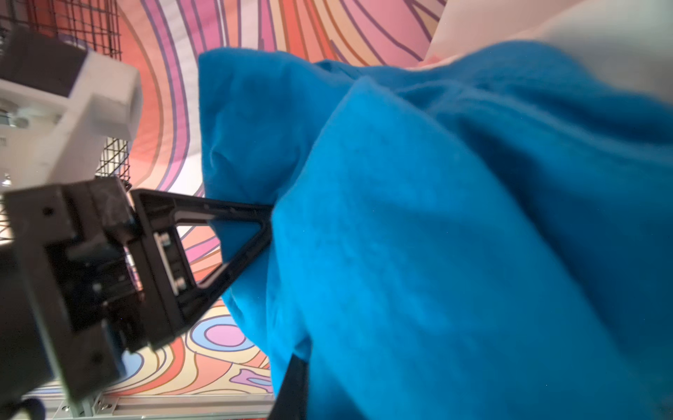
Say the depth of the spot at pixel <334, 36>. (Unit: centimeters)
~25.9 cm
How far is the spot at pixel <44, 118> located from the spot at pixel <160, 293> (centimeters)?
~9.0 cm
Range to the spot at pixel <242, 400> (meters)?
~0.540 m
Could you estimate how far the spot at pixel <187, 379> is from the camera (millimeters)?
~480 mm
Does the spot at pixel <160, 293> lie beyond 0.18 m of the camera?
no
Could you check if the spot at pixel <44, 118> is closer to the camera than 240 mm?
yes
